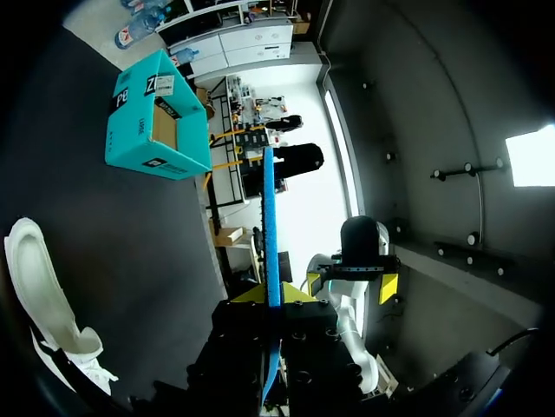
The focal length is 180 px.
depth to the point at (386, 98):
2.27 metres
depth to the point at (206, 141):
0.65 metres
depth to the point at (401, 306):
2.68 metres
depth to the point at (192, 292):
0.60 metres
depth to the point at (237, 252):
3.12 metres
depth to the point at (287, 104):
3.16 metres
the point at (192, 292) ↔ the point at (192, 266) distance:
0.11 metres
